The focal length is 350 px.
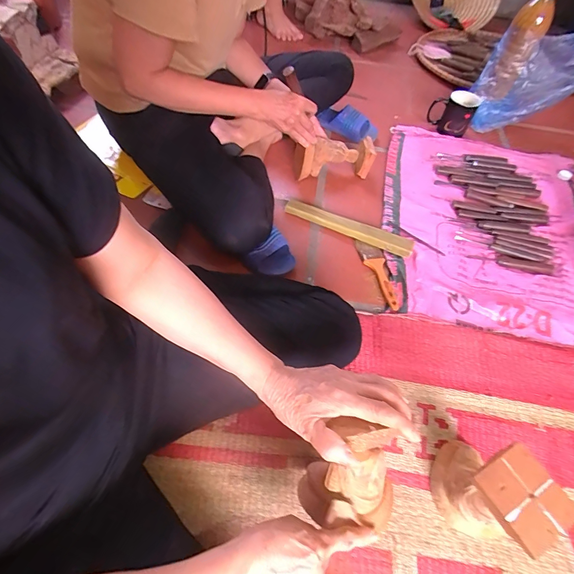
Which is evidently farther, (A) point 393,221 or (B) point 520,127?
(B) point 520,127

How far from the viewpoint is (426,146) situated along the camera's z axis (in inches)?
36.28

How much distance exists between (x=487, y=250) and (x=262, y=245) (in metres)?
0.476

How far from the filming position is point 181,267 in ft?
1.297

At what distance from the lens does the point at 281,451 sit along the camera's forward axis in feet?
1.649

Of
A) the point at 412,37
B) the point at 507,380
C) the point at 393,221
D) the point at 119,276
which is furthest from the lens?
the point at 412,37

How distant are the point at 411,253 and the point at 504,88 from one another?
23.04 inches

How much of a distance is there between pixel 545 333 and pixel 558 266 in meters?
0.179

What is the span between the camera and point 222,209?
0.607 meters

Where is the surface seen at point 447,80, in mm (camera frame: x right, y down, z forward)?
(518, -666, 1118)

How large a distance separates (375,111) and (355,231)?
0.508 metres

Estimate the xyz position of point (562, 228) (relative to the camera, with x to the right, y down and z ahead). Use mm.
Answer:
(620, -131, 777)

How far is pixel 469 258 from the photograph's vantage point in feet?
2.357

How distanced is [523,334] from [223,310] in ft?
1.804

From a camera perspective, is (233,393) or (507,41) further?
(507,41)

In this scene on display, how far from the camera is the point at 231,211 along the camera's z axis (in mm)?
602

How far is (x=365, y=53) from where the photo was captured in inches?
46.31

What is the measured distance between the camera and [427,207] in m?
0.795

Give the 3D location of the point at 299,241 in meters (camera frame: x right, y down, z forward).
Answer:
(0.027, -0.098, 0.750)

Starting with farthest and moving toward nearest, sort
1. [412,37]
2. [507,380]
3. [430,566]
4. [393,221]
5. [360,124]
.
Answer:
[412,37] → [360,124] → [393,221] → [507,380] → [430,566]

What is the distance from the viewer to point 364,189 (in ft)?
2.706

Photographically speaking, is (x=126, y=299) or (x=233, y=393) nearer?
(x=126, y=299)

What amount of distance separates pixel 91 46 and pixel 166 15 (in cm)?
20.7
